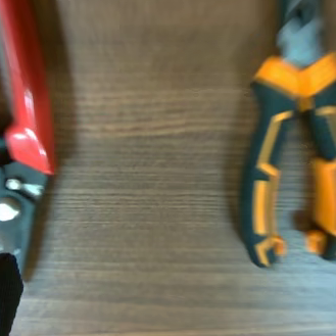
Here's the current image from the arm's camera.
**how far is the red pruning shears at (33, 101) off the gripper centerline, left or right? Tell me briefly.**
6.7 cm left or so.

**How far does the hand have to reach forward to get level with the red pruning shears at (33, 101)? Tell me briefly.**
Roughly 7.1 cm.

